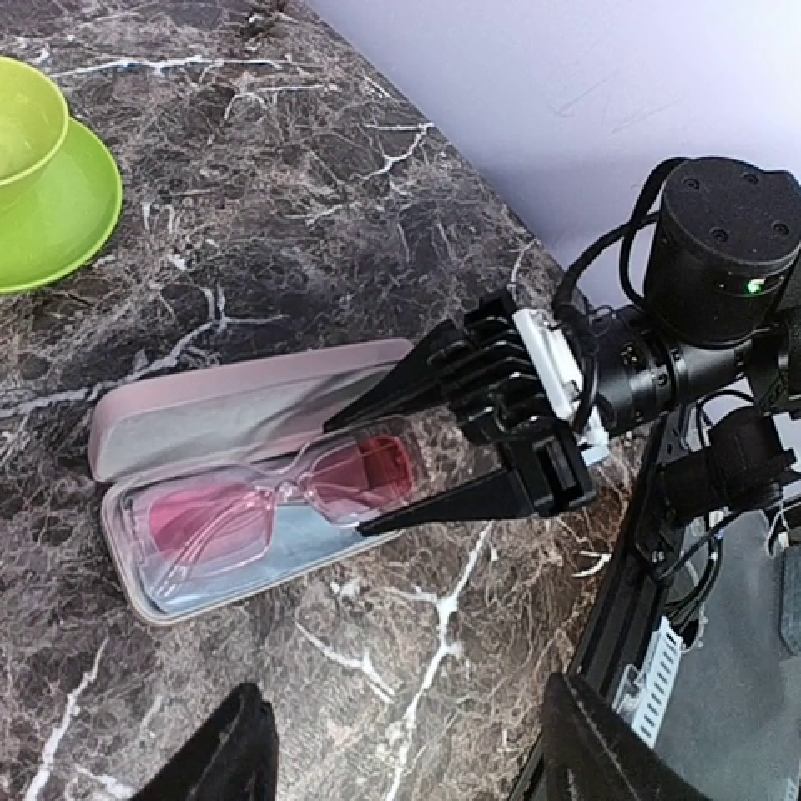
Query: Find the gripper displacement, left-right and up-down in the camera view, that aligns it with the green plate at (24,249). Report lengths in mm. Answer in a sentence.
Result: Shift 210 millimetres to the left and 58 millimetres up.
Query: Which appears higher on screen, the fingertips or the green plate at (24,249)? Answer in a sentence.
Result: In the picture, the green plate at (24,249) appears higher than the fingertips.
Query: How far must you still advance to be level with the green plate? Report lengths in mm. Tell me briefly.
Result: About 210 millimetres.
